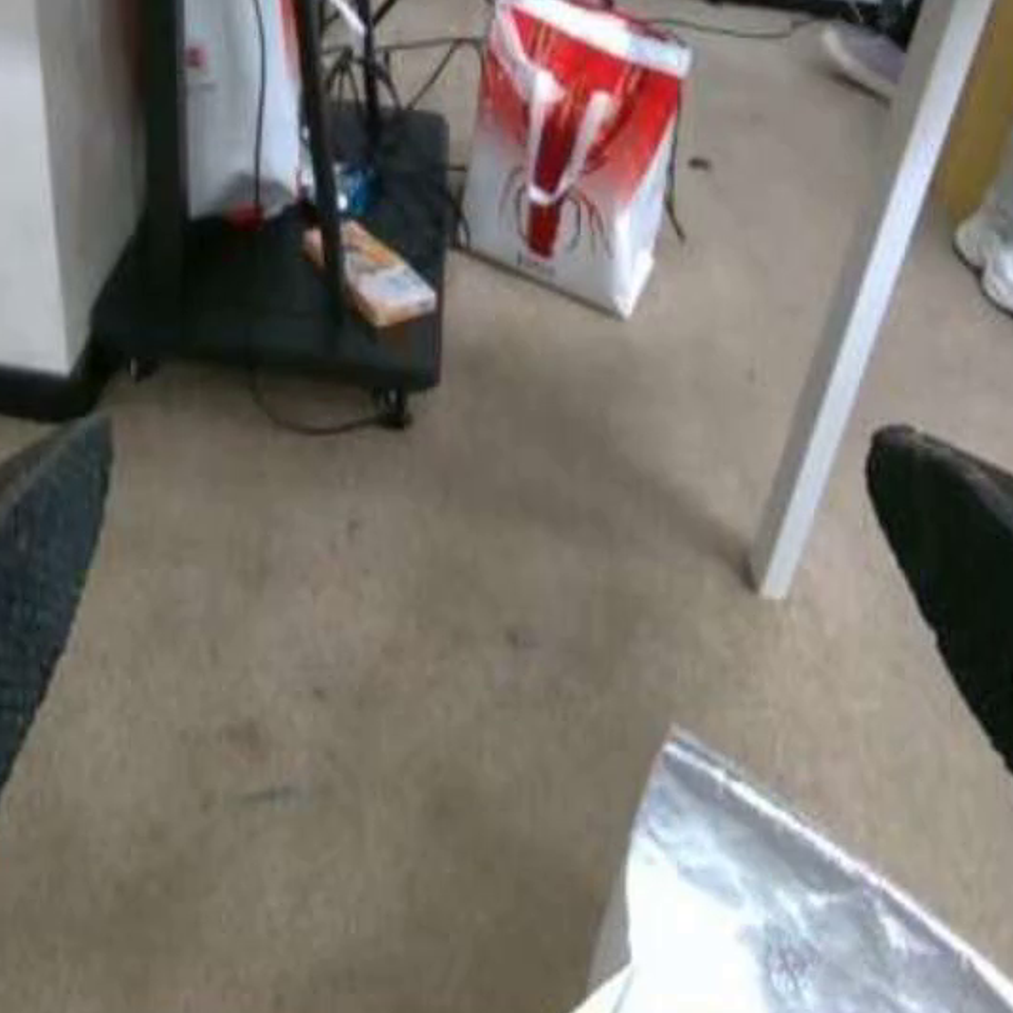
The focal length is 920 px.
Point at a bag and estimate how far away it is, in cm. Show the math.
Position in the image: (577, 82)
Edges: (477, 132), (668, 166)
Size in the image = √((668 − 477)² + (166 − 132)²) = 194 px
True size ≈ 27.9 cm
Distance from the camera = focal length × true size ÷ size in the image = 920 × 27.9 ÷ 194 = 132.3 cm
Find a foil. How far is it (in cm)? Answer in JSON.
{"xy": [748, 926], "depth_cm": 44.1}
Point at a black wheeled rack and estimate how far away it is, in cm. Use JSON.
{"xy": [217, 291], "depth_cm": 114.8}
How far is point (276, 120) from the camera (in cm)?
114.9
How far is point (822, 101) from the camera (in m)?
2.241
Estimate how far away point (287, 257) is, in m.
1.223
